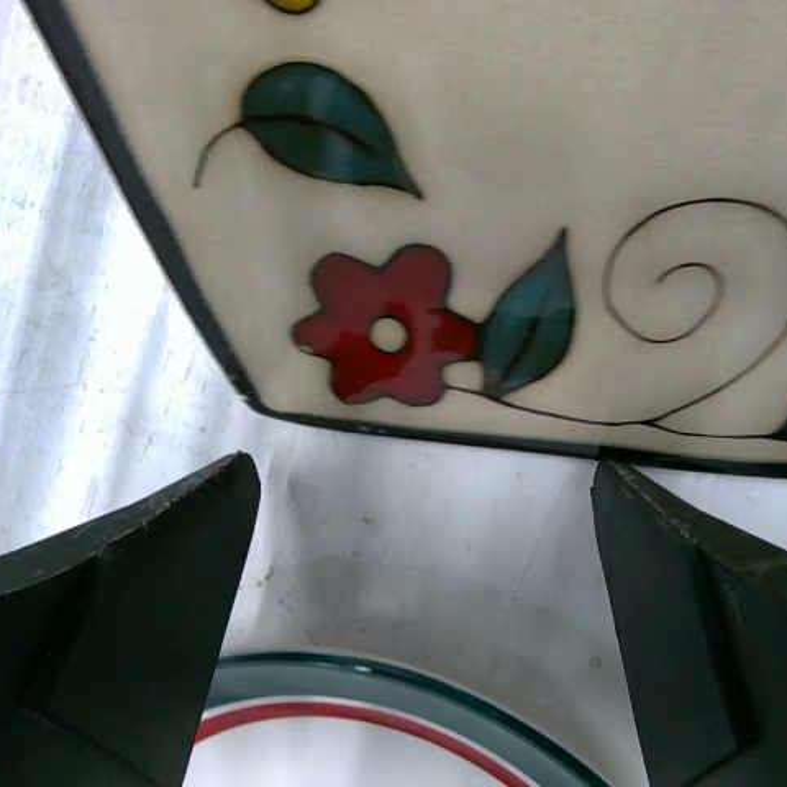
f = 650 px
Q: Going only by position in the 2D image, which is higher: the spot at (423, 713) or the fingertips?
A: The fingertips are higher in the 2D image.
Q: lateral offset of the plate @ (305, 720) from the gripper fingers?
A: About 3.0 centimeters left, I think.
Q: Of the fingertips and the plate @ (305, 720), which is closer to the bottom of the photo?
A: The plate @ (305, 720) is closer to the bottom edge than the fingertips.
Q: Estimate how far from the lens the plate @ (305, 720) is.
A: About 16.2 centimeters from the camera.
